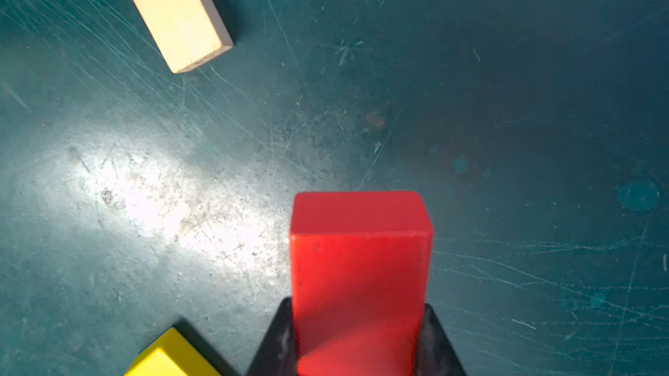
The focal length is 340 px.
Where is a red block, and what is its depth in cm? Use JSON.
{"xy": [359, 236], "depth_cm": 7.0}
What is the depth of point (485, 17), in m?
0.150
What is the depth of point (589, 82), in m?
0.154
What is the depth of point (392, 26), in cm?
15.2
